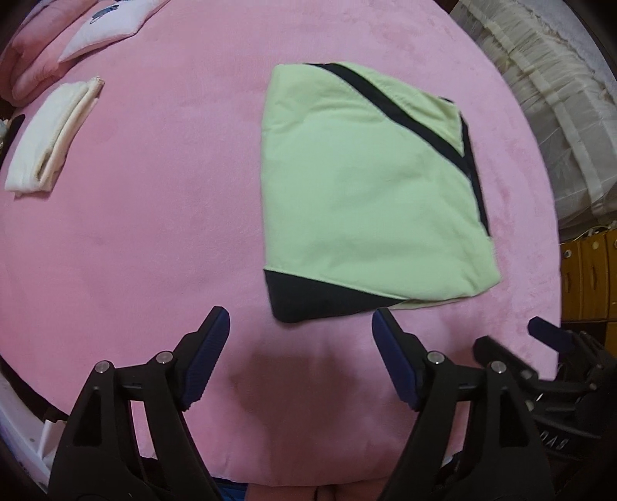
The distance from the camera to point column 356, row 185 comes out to 27.4 centimetres.
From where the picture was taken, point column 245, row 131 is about 30.1 centimetres away.
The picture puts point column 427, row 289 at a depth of 24.9 centimetres.
